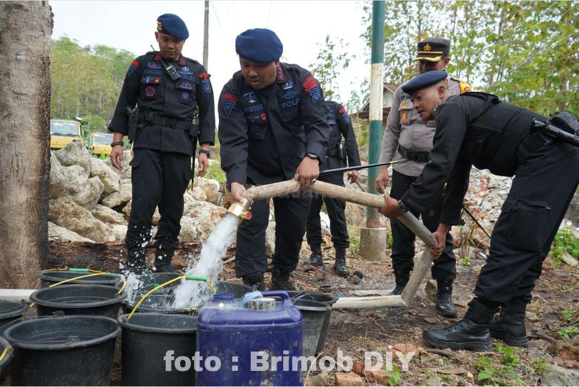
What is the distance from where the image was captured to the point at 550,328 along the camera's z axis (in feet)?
11.9

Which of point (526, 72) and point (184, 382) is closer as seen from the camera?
point (184, 382)

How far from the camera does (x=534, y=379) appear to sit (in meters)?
2.64

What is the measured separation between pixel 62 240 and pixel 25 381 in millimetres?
3522

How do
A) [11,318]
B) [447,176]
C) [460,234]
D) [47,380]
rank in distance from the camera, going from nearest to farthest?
[47,380] → [11,318] → [447,176] → [460,234]

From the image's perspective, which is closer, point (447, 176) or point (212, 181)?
point (447, 176)

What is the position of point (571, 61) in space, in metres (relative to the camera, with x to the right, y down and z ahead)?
(4.40, -2.06, 7.27)

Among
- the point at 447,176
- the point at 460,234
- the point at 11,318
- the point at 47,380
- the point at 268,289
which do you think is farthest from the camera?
the point at 460,234

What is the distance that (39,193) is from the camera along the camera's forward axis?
356 cm

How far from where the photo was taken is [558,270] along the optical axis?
659cm

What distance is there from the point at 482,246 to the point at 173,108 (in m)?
5.45

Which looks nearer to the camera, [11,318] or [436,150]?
[11,318]

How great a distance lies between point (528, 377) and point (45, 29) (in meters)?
4.08

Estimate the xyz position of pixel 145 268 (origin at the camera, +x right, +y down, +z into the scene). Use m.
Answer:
(-1.27, 0.66, 4.11)

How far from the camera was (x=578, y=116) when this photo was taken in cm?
741

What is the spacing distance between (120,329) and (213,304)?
453 mm

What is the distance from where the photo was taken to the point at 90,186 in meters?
6.17

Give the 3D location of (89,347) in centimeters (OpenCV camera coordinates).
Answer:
(-81, 62, 190)

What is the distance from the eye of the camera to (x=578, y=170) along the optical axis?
3008 millimetres

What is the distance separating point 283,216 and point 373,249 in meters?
3.01

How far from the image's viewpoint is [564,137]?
2898 millimetres

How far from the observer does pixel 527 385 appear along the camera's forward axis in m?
2.56

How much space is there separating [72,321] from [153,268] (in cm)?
222
